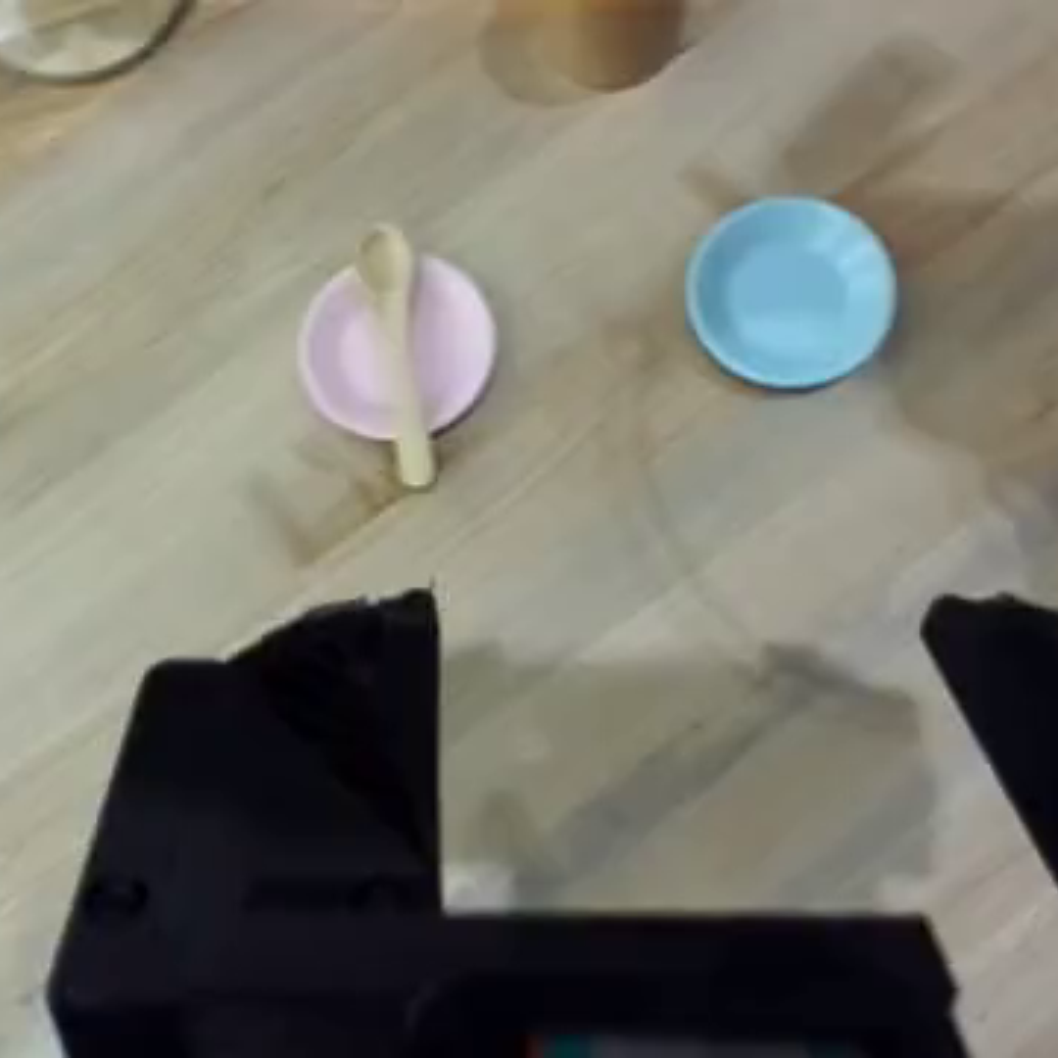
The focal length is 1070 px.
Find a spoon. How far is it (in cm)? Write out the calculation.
Location: (386, 263)
Edge pixels: (382, 228), (408, 485)
Apparent span = √((408 - 382)² + (485 - 228)²) = 258 px
Physical span ≈ 10.8 cm
Distance = focal length · physical span / apparent span = 1070 · 10.8 / 258 = 44.8 cm
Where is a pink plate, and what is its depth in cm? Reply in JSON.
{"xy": [454, 324], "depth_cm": 43.4}
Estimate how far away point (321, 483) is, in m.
0.433
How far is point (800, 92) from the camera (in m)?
0.447
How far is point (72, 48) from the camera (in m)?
0.474
